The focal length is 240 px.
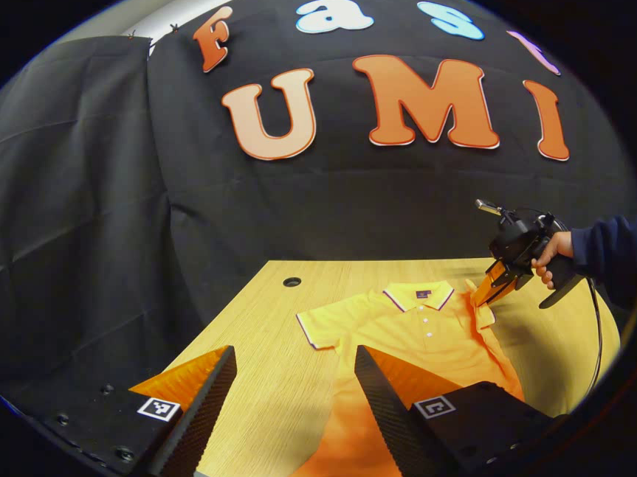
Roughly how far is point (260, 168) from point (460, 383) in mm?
790

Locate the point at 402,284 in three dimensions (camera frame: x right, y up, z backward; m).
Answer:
(0.223, -0.135, -0.582)

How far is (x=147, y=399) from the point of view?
55 millimetres

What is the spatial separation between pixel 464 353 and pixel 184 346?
90.0cm

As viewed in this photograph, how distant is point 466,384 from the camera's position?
0.826 feet

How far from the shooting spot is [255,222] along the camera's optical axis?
0.78 metres

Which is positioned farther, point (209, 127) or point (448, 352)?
point (209, 127)

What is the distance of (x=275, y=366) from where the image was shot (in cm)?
36.8

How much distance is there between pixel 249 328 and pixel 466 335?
47.0cm

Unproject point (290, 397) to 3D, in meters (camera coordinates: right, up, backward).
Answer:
(-0.037, -0.289, -0.296)

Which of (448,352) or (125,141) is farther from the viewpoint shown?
(125,141)

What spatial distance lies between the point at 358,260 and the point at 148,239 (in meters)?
0.71

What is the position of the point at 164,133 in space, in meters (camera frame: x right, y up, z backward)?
(-0.555, 0.462, -0.662)

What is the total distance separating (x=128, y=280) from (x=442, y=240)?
99.6cm

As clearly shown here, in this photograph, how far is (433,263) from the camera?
0.68 m

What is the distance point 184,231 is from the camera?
0.75 m

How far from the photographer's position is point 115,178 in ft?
1.72

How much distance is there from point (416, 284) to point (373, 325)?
199 mm

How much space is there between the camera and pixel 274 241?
0.80 meters

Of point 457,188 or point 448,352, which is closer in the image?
point 448,352

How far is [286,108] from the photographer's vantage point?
1.953 feet
